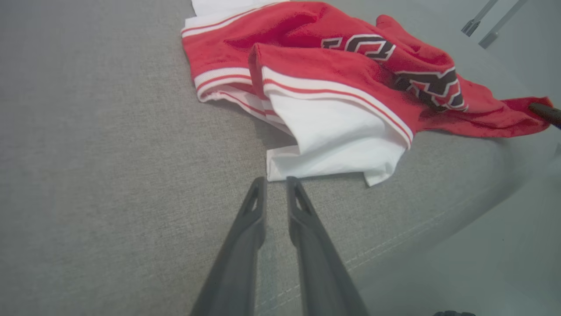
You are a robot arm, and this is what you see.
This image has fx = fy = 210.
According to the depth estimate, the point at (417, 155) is 22.2 centimeters from the camera.
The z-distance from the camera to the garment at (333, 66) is 16.5 centimeters.
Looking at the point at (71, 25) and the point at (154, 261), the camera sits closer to the point at (154, 261).
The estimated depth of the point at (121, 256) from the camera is 12.0 centimeters.
